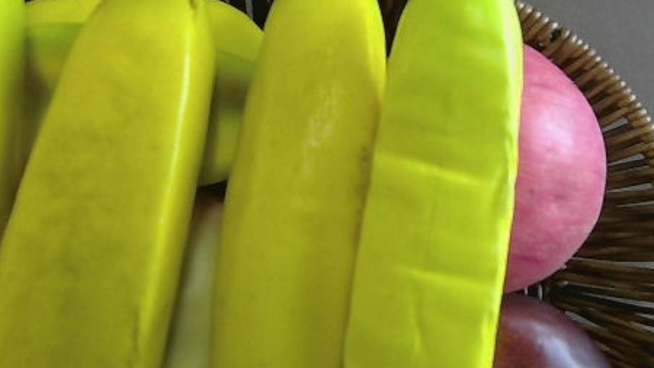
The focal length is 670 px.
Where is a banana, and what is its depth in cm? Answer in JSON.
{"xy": [73, 329], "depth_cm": 14.7}
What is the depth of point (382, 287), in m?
0.149
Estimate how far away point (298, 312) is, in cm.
15.7
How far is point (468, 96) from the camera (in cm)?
14.8
